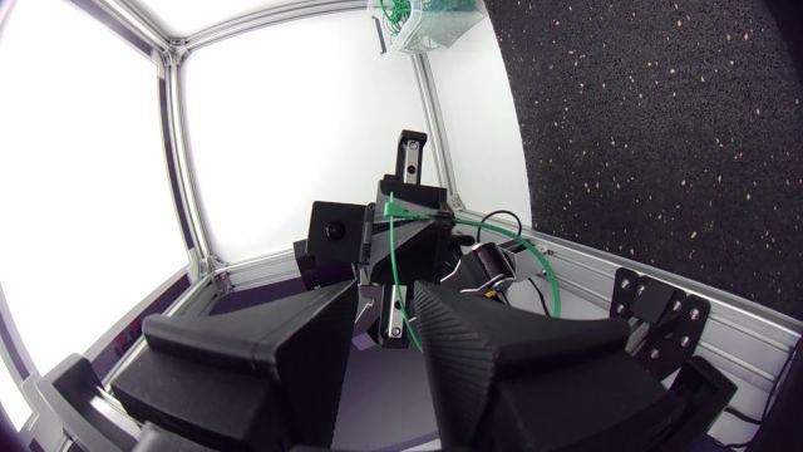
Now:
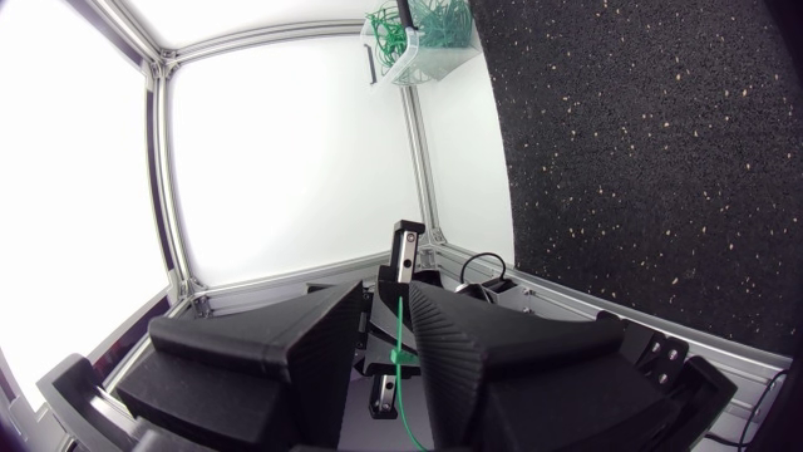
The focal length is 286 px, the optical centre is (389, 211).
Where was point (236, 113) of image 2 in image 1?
[249, 92]
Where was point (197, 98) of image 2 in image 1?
[210, 81]
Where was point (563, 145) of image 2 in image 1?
[573, 98]
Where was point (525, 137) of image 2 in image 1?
[535, 94]
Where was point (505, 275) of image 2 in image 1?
[521, 235]
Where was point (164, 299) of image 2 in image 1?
[185, 276]
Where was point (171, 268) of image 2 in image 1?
[191, 247]
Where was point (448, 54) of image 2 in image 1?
[454, 19]
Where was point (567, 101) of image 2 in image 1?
[573, 54]
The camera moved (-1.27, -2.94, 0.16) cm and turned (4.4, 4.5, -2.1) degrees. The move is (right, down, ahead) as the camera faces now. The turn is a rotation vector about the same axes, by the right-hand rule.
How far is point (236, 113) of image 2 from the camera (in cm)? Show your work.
Same point in image 1: (249, 92)
Lens distortion: too large to triangulate
Estimated depth: about 68.5 cm
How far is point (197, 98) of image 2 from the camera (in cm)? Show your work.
Same point in image 1: (210, 81)
Lens distortion: too large to triangulate
Estimated depth: about 64.1 cm
